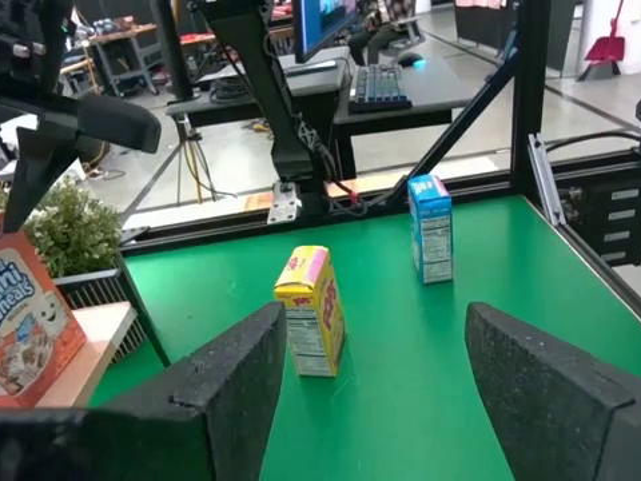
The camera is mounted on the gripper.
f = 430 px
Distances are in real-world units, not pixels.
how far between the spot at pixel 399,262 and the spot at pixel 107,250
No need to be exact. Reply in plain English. Best guess: 378 mm.
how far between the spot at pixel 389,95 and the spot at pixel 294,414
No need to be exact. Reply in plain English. Best guess: 868 mm.
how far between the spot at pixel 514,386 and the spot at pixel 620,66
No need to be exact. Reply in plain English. Best guess: 4976 mm.
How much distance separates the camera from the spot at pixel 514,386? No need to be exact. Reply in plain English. About 80 mm from the camera.
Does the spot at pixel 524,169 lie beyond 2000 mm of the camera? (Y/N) N
